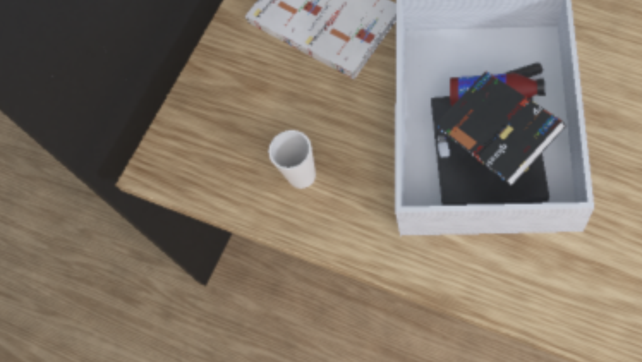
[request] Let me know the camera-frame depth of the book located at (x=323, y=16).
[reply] The book located at (x=323, y=16) sits about 4.9 feet away.
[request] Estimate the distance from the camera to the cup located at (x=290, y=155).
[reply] 4.6 feet.
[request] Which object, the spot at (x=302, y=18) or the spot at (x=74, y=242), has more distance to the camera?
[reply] My answer is the spot at (x=74, y=242).
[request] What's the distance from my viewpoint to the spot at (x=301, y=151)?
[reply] It's about 4.6 feet away.
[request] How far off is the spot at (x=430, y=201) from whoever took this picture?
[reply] 4.5 feet.
